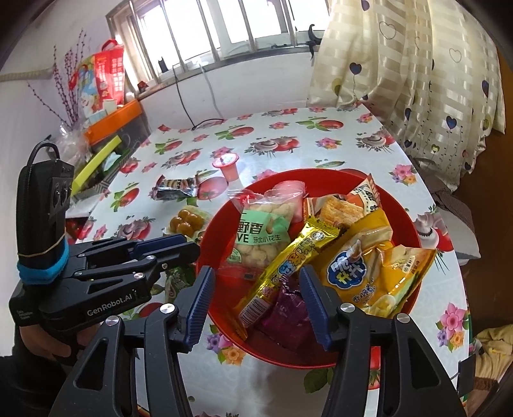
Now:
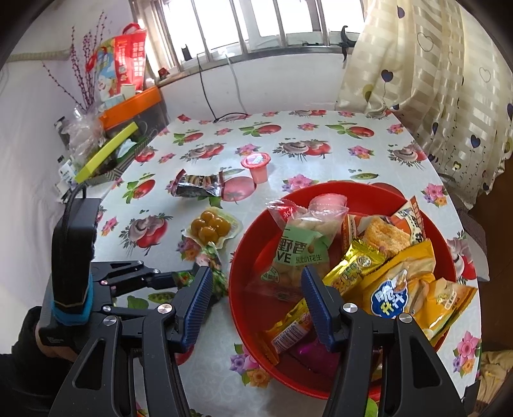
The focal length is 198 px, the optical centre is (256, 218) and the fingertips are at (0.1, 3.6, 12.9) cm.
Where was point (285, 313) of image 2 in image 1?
[248, 289]
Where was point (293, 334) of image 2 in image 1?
[256, 308]
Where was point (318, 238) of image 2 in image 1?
[275, 219]
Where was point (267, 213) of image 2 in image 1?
[230, 203]
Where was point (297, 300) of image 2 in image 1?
[259, 278]
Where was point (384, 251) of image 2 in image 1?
[338, 225]
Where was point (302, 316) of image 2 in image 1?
[264, 291]
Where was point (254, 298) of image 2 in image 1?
[224, 281]
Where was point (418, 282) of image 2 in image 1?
[374, 250]
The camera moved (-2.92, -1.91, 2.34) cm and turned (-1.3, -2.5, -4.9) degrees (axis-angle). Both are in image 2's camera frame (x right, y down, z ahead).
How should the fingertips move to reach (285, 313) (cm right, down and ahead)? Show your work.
Same point in image 1: (248, 289)
Lens distortion: too large to triangulate
Depth ≈ 17.0 cm
Right of the camera ≈ 2.8 cm
Down from the camera ≈ 9.0 cm
From the fingertips = (right, down, depth) − fingertips = (2.8, 9.0, 17.0) − (0.1, 3.6, 12.9) = (2.7, 5.4, 4.1) cm
Between the fingers? no
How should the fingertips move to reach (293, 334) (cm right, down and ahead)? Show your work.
Same point in image 1: (256, 308)
Lens distortion: too large to triangulate
Depth ≈ 13.8 cm
Right of the camera ≈ 3.0 cm
Down from the camera ≈ 9.4 cm
From the fingertips = (right, down, depth) − fingertips = (3.0, 9.4, 13.8) − (0.1, 3.6, 12.9) = (2.9, 5.8, 0.9) cm
Between the fingers? no
